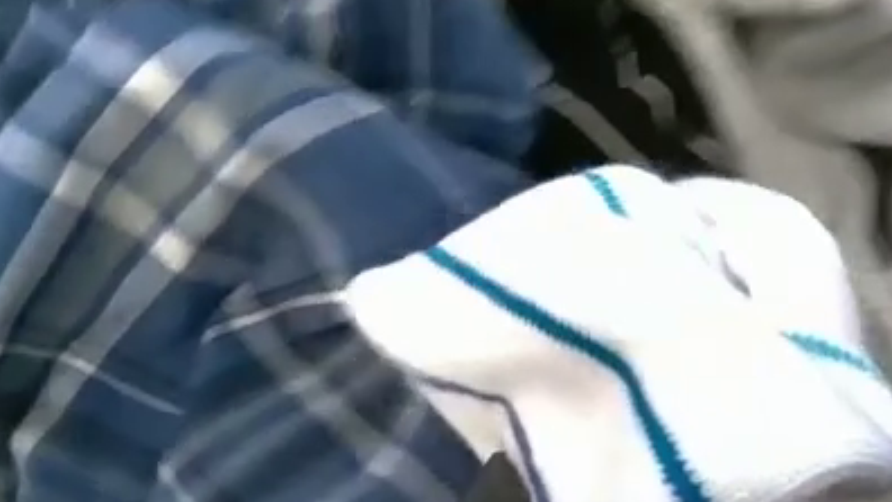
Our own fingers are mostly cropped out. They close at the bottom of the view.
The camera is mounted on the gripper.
Prompt: Along the gripper's pointing direction, how far is the fingertip plane from the plaid cloth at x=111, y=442 (cm)? Just the number.
Response: 2.6

Prompt: Sideways, where's the plaid cloth compared to the fingertips (cm)? Just the number. Positive means right.
Response: -7.8

Prompt: For alignment with the white sock at x=571, y=314, what lateral step should the arm take (cm)? Just the number. Use signs: + is right.
Response: 0.2

